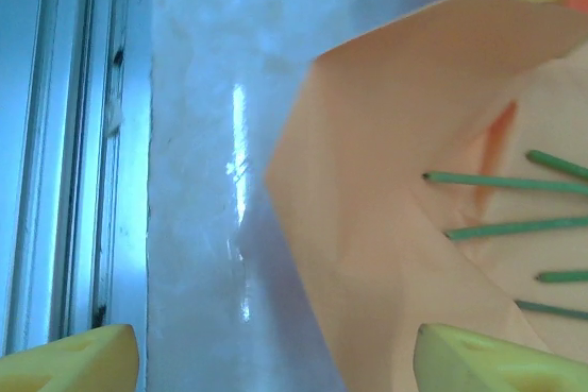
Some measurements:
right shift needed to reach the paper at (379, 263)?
Yep.
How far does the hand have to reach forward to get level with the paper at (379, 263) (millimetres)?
97 mm.
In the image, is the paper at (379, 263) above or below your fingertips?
Above.
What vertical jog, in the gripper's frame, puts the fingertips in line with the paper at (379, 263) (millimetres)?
48 mm down.
